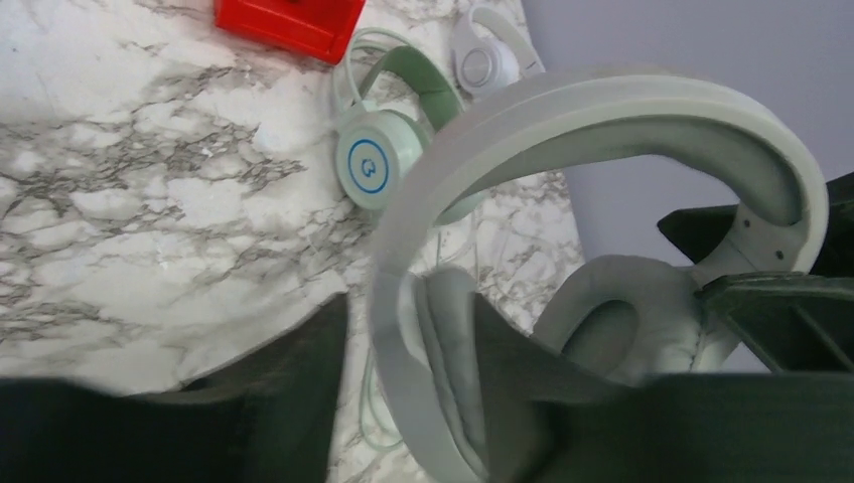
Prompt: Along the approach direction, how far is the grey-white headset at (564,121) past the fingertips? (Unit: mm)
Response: 26 millimetres

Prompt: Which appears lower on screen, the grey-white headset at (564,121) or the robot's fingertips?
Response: the robot's fingertips

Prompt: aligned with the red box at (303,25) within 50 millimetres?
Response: no

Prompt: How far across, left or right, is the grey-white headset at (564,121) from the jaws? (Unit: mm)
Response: right by 46 millimetres

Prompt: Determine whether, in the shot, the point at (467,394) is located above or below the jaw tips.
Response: below

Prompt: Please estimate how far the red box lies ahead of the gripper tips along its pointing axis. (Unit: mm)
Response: 324 millimetres

